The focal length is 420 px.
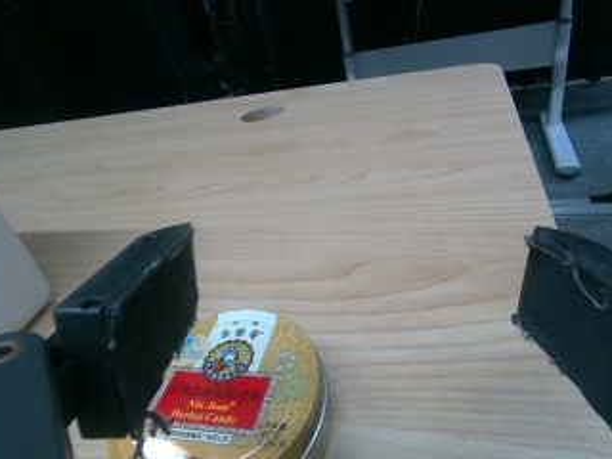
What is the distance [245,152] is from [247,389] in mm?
274

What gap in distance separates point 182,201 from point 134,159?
143 mm

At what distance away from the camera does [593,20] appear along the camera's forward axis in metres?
1.797

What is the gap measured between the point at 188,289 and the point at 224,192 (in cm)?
23.2

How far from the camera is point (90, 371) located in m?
0.066

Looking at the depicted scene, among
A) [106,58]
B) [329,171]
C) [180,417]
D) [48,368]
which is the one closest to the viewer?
[48,368]

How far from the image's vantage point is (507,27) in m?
1.652

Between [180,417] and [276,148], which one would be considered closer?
[180,417]

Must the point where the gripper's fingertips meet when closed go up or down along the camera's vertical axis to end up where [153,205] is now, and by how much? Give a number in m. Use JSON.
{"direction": "up", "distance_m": 0.025}

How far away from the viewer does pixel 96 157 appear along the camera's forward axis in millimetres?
462

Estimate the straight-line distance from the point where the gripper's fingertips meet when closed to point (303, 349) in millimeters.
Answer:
48

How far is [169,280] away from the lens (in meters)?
0.083

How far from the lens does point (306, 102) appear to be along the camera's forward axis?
47.1cm

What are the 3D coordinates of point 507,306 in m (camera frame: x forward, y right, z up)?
(0.169, 0.083, -0.032)

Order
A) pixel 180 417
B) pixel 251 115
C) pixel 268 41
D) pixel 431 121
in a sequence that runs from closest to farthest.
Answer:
1. pixel 180 417
2. pixel 431 121
3. pixel 251 115
4. pixel 268 41

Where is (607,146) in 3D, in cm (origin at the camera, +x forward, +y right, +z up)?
(149.3, 111.1, 30.7)

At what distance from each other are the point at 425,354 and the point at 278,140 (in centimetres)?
27.1

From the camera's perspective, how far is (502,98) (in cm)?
36.1

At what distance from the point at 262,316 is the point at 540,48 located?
5.927 ft

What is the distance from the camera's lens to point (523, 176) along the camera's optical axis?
24.7 centimetres

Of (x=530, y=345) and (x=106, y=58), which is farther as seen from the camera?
(x=106, y=58)

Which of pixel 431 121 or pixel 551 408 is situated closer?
pixel 551 408

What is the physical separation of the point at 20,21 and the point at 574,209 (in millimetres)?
2032

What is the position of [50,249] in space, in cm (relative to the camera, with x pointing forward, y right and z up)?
(29.9, -18.1, -1.4)

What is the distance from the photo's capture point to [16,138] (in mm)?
624

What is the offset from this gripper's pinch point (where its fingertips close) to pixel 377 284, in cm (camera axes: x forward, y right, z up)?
(8.5, 2.2, -1.9)

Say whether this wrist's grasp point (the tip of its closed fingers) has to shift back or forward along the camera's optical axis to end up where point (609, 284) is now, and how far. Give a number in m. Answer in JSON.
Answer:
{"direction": "back", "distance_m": 0.044}
